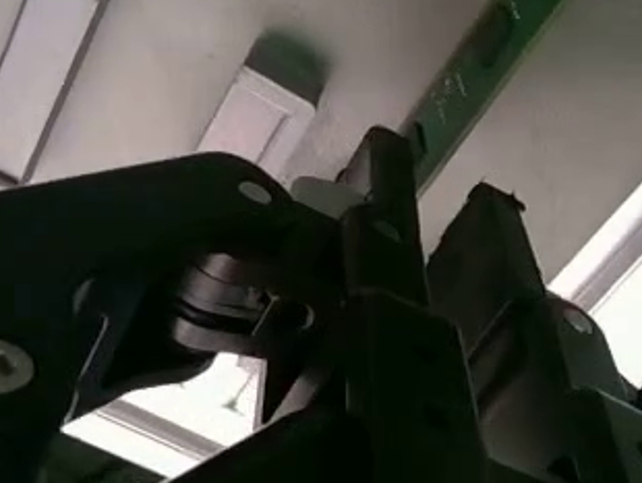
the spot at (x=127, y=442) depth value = 10 inches
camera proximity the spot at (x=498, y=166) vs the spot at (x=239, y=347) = The spot at (x=239, y=347)
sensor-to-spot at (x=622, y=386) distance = 4 inches
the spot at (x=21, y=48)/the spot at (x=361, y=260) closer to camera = The spot at (x=361, y=260)
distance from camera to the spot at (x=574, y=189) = 7 inches
